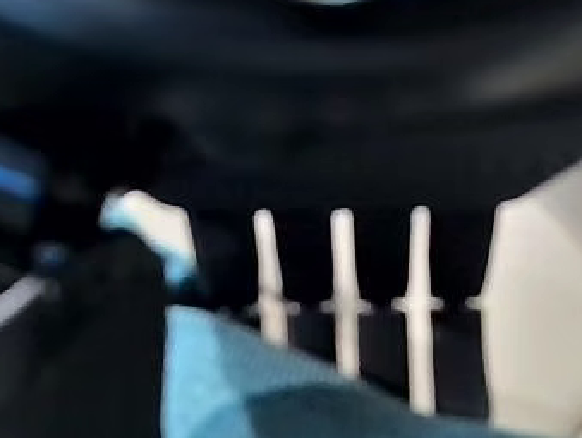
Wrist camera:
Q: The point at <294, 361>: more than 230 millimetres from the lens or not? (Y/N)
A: N.
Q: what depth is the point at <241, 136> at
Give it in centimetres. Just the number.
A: 6.6
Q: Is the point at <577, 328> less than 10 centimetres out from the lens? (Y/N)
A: N.
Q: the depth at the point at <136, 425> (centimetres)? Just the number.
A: 8.2
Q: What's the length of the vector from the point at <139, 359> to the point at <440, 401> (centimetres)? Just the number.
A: 6.8
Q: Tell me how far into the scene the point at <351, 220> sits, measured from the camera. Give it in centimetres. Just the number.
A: 10.6
